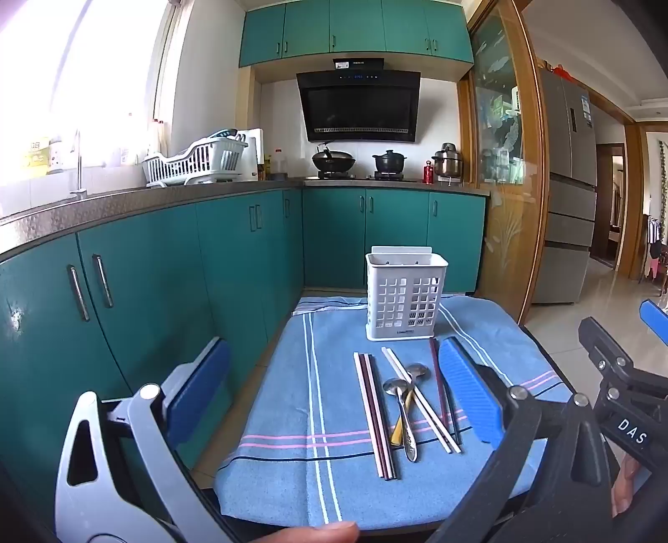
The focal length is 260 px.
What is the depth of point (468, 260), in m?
1.675
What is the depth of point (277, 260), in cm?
129.3
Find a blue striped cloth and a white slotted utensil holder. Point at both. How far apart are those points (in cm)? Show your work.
Blue striped cloth: at (292, 418), depth ~ 30.3 cm
White slotted utensil holder: at (404, 295), depth ~ 45.1 cm
Offset in the image plane ~ 24.0 cm
Depth offset = 45.1 - 30.3 = 14.8 cm
Straight-line distance = sqrt(offset in the image plane**2 + depth offset**2) = sqrt(24.0**2 + 14.8**2) = 28.2 cm
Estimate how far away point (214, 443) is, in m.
0.637
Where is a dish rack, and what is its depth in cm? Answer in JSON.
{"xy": [196, 161], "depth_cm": 79.9}
